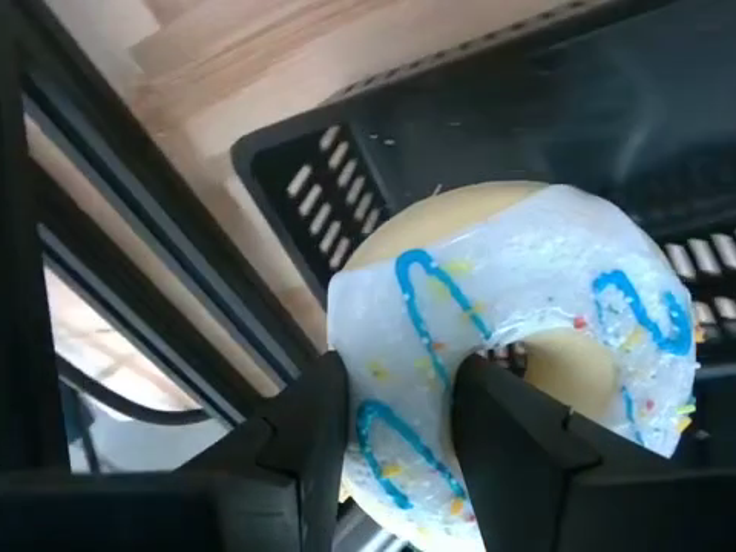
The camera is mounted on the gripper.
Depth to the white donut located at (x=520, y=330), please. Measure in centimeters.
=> 9.4 centimeters
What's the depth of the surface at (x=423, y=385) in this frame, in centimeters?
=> 9.3 centimeters
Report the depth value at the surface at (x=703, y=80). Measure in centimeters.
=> 14.5 centimeters
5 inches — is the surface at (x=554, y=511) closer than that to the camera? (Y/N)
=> Y
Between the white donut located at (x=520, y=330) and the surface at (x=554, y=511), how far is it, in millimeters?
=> 38 millimeters
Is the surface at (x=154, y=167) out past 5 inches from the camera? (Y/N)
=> Y
